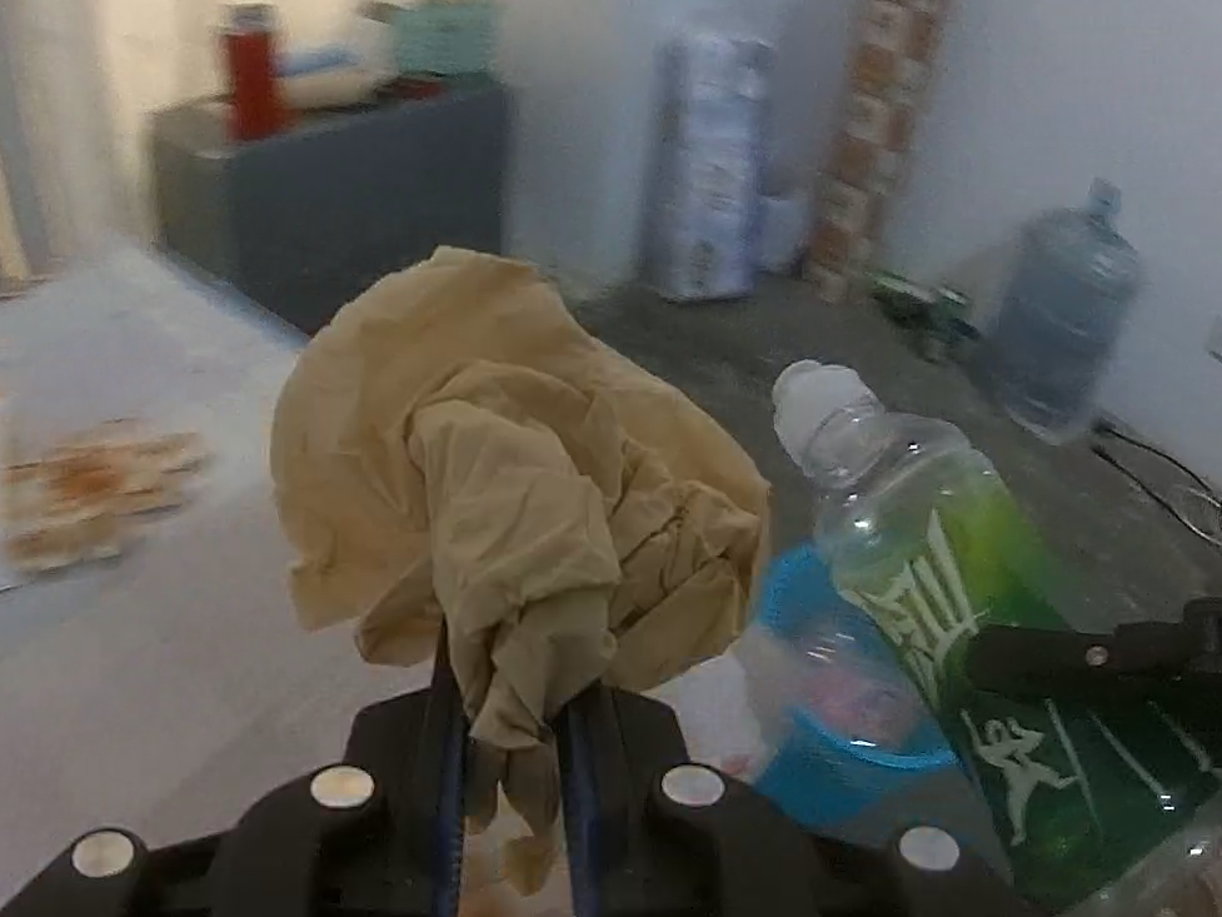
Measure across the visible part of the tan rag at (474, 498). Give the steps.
Real size ≈ 8.2 cm
Edge pixels: (313, 339), (660, 682)
Size in pixels = √((660 - 313)² + (682 - 339)²) = 488 px
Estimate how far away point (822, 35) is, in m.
1.406
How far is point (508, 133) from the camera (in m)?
1.242
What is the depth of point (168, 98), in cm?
109.5
